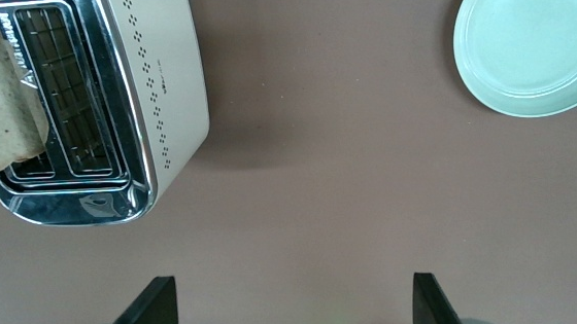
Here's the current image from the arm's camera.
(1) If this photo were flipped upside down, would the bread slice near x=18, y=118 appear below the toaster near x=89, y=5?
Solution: no
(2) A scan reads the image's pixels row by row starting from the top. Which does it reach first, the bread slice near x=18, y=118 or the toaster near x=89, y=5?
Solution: the toaster
